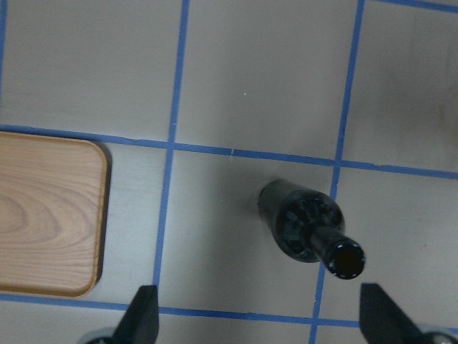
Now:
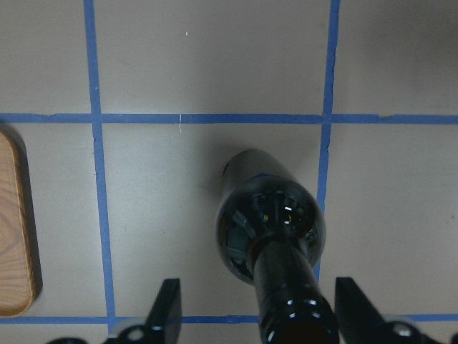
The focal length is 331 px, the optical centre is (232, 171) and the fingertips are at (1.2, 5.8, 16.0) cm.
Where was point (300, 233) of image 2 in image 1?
[334, 224]
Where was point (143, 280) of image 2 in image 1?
[183, 276]
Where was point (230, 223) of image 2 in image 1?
[285, 219]
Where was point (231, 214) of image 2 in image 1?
[285, 213]
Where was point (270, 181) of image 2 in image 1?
[308, 193]
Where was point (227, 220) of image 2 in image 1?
[282, 217]
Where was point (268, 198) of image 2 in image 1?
[310, 203]
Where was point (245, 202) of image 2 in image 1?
[294, 205]
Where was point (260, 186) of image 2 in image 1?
[302, 196]
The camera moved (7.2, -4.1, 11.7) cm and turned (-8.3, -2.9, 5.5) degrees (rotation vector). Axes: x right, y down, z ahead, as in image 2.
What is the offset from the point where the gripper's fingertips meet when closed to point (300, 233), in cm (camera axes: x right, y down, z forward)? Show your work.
Same point in image 1: (334, 224)
Lens distortion: small
With the camera's turn undone = (334, 224) rotated by (8.3, 2.9, -5.5) degrees = (354, 165)
Shift in y = 165 - 233 = -68 px
Pixels from centre = 165 - 171 = -6 px
Depth = (focal length * move down - pixels from centre * move ahead) / shift = (331 * (-4.1) - (-6) * 11.7) / (-68) = (-1357.1 - (-70.2)) / (-68) = -1286.9 / (-68) = 18.9 cm
Right of the camera = (x - centre x) * depth / focal length = (300 - 232) * 18.9 / 331 = 3.9 cm
Down from the camera = (y - centre y) * depth / focal length = (233 - 171) * 18.9 / 331 = 3.5 cm
From the fingertips = (right, down, depth) - fingertips = (3.9, 3.5, 18.9) - (1.2, 5.8, 16.0) = (2.7, -2.3, 2.9) cm
Between the fingers? no
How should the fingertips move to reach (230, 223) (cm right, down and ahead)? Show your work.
Same point in image 1: (285, 219)
Lens distortion: small
With the camera's turn undone = (285, 219) rotated by (8.3, 2.9, -5.5) degrees = (304, 165)
Shift in x = 304 - 230 = 74 px
Pixels from centre = 304 - 232 = 72 px
Depth = (focal length * move right - pixels from centre * move ahead) / shift = (331 * 7.2 - 72 * 11.7) / 74 = (2383.2 - 842.4) / 74 = 1540.8 / 74 = 20.8 cm
Right of the camera = (x - centre x) * depth / focal length = (230 - 232) * 20.8 / 331 = -0.1 cm
Down from the camera = (y - centre y) * depth / focal length = (223 - 171) * 20.8 / 331 = 3.3 cm
From the fingertips = (right, down, depth) - fingertips = (-0.1, 3.3, 20.8) - (1.2, 5.8, 16.0) = (-1.3, -2.5, 4.8) cm
Between the fingers? no
